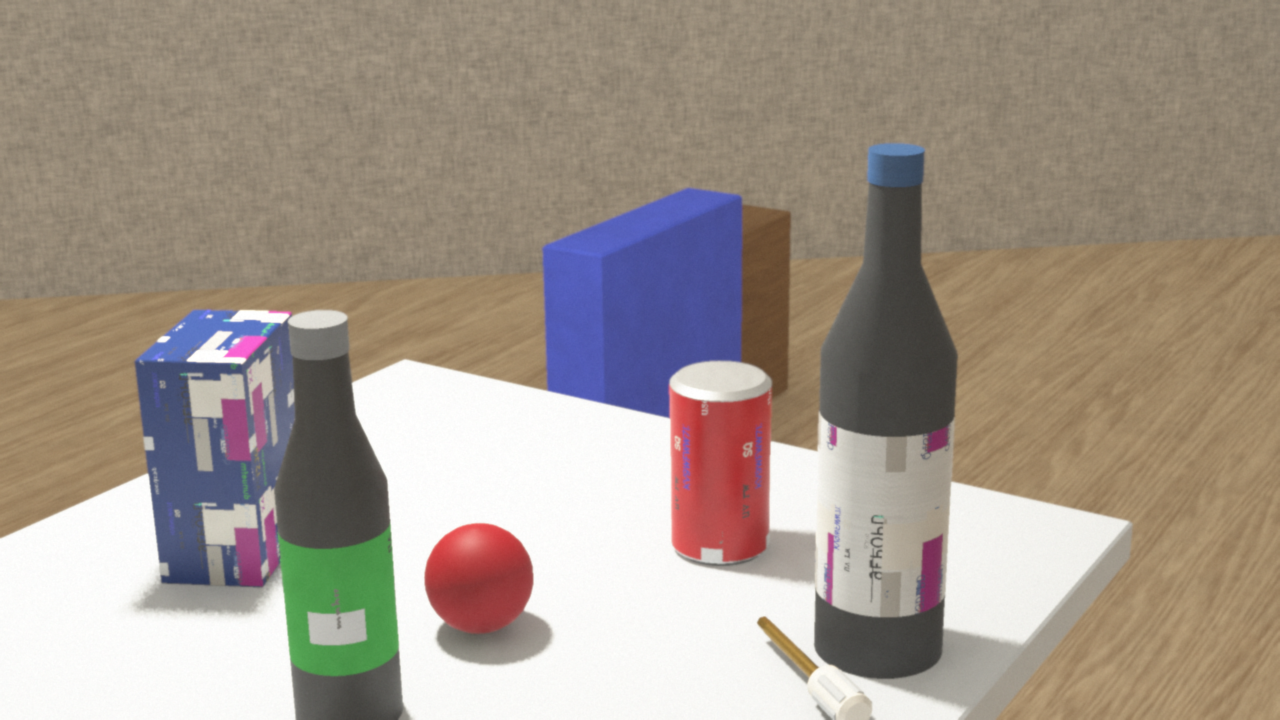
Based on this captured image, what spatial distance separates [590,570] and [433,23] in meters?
3.40

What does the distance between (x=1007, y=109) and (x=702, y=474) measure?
12.177 feet

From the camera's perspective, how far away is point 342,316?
0.88m

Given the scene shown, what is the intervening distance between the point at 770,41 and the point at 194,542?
3551mm

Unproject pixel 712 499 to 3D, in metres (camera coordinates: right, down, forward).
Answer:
(0.047, 0.090, 1.098)

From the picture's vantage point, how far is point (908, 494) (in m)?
0.94

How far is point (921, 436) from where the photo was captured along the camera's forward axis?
93.1 cm

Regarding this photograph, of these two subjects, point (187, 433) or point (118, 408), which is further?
point (118, 408)

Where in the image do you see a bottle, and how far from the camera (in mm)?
[335, 540], 886 mm

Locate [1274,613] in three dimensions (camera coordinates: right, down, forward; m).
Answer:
(1.017, 0.406, 2.730)

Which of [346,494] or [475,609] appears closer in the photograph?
[346,494]

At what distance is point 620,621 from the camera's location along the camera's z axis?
3.439 ft

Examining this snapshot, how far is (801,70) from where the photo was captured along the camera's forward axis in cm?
449.1

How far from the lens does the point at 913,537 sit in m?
0.95

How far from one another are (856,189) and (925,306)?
3746mm

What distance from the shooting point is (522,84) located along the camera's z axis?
440.7cm

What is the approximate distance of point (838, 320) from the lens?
942mm

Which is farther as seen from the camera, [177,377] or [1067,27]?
[1067,27]
